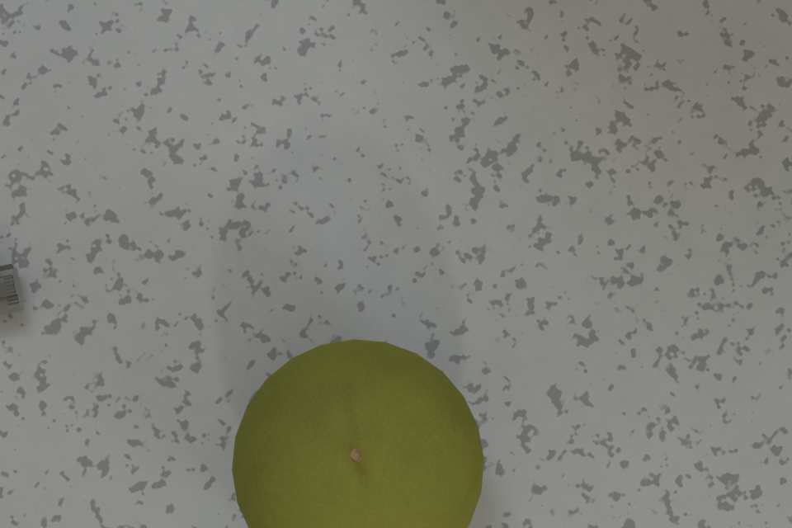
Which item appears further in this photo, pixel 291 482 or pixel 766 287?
pixel 766 287

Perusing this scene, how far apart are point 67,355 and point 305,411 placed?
8.7cm

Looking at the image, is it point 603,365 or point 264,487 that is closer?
point 264,487

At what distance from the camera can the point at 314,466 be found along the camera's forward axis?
42.5cm

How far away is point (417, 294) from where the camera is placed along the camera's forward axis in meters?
0.489

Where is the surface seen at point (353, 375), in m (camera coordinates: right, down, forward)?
(-0.010, 0.027, 0.433)

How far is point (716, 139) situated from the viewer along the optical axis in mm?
497

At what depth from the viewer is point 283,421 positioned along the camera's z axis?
43.0cm

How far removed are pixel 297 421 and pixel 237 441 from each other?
0.078ft

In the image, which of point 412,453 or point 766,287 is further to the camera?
point 766,287

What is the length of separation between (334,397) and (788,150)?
5.99 inches

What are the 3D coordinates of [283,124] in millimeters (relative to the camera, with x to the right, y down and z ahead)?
(-31, -38, 497)

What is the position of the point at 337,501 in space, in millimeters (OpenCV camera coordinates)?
(-14, 55, 423)

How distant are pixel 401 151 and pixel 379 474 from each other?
107 mm

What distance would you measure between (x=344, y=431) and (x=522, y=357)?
77 mm

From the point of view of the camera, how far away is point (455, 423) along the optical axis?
0.436m

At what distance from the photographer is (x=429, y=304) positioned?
0.488 m

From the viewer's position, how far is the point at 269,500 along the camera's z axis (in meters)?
0.430

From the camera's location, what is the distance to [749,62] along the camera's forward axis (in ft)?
1.642

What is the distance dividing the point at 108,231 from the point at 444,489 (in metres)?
0.125

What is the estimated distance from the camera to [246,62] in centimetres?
50.0
